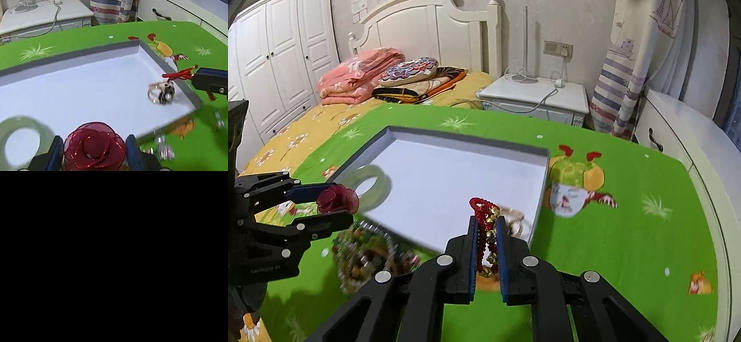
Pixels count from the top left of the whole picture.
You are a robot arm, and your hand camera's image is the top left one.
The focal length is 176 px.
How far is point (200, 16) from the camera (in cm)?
46.0
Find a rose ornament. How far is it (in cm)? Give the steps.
Pixel: (94, 158)
Edges: (63, 150), (125, 159)
Size in the image = √((125 − 63)² + (159 − 150)²) = 63 px
True size ≈ 3.9 cm
Depth = focal length × true size ÷ size in the image = 176 × 3.9 ÷ 63 = 10.9 cm
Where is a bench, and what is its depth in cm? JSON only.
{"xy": [219, 160], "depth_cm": 17.9}
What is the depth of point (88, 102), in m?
0.243
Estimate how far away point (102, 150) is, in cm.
10.6
